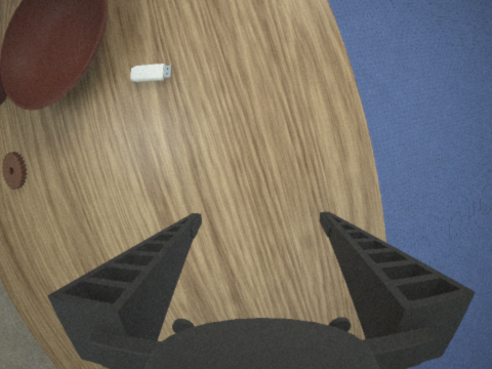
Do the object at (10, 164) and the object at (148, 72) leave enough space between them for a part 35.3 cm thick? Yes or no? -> no
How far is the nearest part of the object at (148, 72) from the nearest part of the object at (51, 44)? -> 4.5 cm
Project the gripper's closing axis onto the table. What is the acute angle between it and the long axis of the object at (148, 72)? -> 3°
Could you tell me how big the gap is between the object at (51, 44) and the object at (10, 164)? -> 9.5 cm
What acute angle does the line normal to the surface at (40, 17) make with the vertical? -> 41°
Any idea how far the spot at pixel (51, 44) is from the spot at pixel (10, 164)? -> 18.9 cm
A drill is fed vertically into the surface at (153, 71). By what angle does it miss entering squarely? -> 1°
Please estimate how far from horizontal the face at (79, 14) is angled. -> 5°
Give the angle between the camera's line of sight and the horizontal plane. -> 78°
